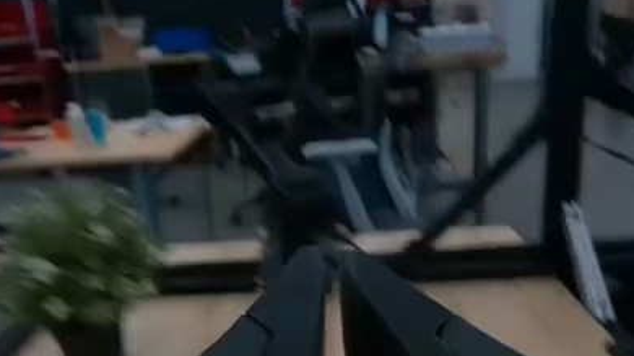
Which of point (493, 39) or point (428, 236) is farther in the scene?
point (493, 39)

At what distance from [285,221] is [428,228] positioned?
22.7 cm

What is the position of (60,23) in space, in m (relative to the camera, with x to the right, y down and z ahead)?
(-2.015, -1.214, 4.010)

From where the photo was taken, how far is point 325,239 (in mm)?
752

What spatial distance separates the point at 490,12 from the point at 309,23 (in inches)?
154.06

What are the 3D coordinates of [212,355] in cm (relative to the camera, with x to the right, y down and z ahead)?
(-1.3, 2.2, 6.3)

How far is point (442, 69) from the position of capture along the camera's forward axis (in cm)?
269.0

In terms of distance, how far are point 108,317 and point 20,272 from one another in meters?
0.100

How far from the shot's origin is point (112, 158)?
2.163 meters

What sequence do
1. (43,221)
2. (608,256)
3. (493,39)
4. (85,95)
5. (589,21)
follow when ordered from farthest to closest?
(85,95)
(493,39)
(608,256)
(589,21)
(43,221)

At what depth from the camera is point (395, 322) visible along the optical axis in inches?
2.90

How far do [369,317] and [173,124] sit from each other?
2.784 metres

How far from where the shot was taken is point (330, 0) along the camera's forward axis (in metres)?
0.573

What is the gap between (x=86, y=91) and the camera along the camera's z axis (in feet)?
12.374

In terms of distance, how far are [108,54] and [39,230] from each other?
3.775 metres

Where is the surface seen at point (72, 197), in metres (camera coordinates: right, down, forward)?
(-0.268, 0.021, 0.558)

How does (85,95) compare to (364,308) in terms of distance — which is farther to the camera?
(85,95)

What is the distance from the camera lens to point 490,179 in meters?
0.749

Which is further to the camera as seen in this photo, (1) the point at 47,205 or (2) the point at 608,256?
(2) the point at 608,256

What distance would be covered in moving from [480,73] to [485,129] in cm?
28.7

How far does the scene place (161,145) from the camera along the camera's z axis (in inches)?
91.31

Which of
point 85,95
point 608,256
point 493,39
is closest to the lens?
point 608,256

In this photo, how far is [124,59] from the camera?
393.3 centimetres
